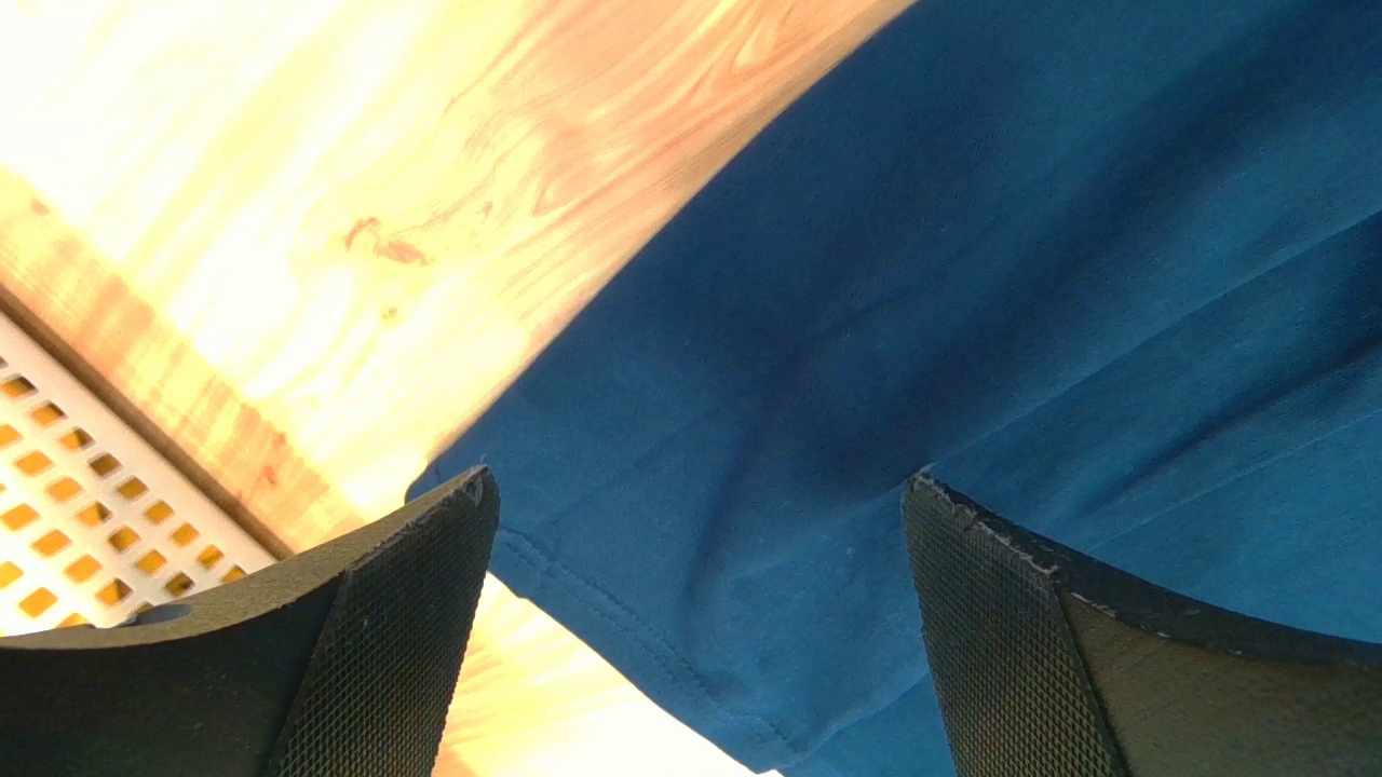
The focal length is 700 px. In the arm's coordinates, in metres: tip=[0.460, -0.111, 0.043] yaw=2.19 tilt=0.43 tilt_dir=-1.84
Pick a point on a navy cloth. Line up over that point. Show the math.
Navy cloth: pixel (1015, 282)
Where the gripper would land: (729, 418)
Error right in the picture: about 0.056 m
Error up in the picture: about 0.042 m
Picture right, in the arm's axes = (cos(yaw), sin(yaw)) = (cos(2.19), sin(2.19)) = (-0.580, 0.814)
Picture up, in the arm's axes = (-sin(yaw), cos(yaw)) = (-0.814, -0.580)
Move = error right * picture right + error up * picture up = 0.056 * (-0.580, 0.814) + 0.042 * (-0.814, -0.580) = (-0.067, 0.021) m
Goal = tip + move = (0.460, -0.111) + (-0.067, 0.021) = (0.393, -0.090) m
Distance to move = sqrt((-0.067)^2 + 0.021^2) = 0.070 m
Lined up already (within 0.02 m)? 0.070 >= 0.02, so no
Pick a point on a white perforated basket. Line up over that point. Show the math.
White perforated basket: pixel (117, 541)
Where the gripper would land: (729, 418)
Error right in the picture: about -0.180 m
Error up in the picture: about -0.054 m
Picture right, in the arm's axes = (cos(yaw), sin(yaw)) = (cos(2.19), sin(2.19)) = (-0.580, 0.814)
Picture up, in the arm's axes = (-sin(yaw), cos(yaw)) = (-0.814, -0.580)
Move = error right * picture right + error up * picture up = -0.180 * (-0.580, 0.814) + (-0.054) * (-0.814, -0.580) = (0.148, -0.115) m
Goal = tip + move = (0.460, -0.111) + (0.148, -0.115) = (0.608, -0.226) m
Distance to move = sqrt(0.148^2 + (-0.115)^2) = 0.187 m
Lined up already (within 0.02 m)? 0.187 >= 0.02, so no
